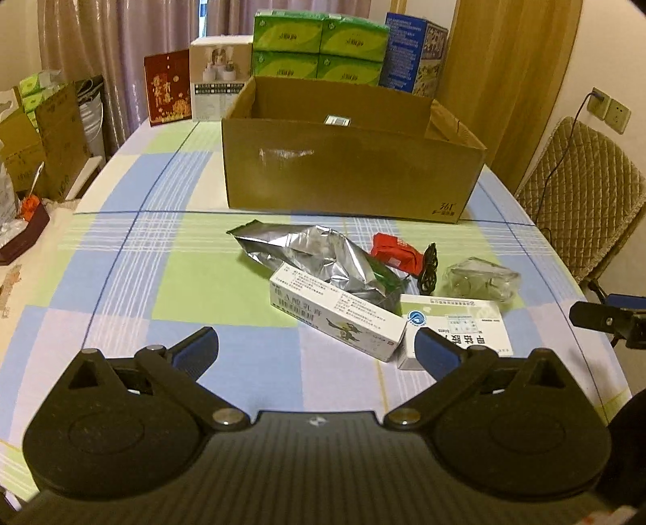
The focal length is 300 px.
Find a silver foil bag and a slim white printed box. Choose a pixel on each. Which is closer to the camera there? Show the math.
Silver foil bag: pixel (317, 250), depth ≈ 30.4 cm
Slim white printed box: pixel (366, 327), depth ≈ 24.4 cm
Depths: 24.4 < 30.4
Answer: slim white printed box
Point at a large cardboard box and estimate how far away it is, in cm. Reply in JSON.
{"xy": [402, 157], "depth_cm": 34.3}
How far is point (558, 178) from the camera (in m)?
0.726
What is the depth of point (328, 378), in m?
0.248
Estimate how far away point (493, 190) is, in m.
0.529
